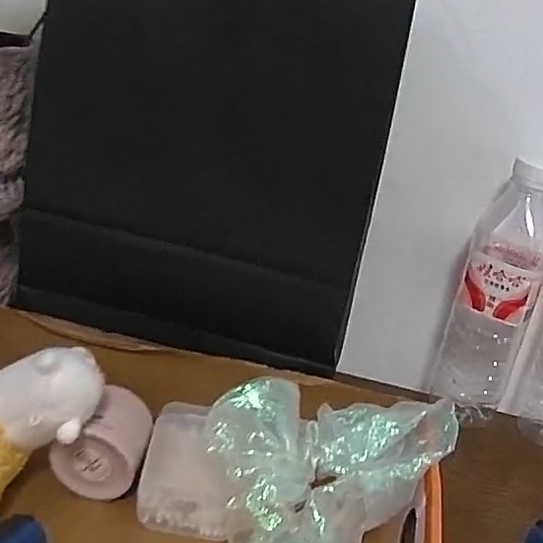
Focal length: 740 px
Q: Dragging a cursor across the photo from the left edge to the right edge, which would it pass first, the yellow-and-white plush toy or the pink cup?
A: the yellow-and-white plush toy
Q: If the robot grabbed the yellow-and-white plush toy when it meant to grab the pink cup, did it err to the left or right?
A: left
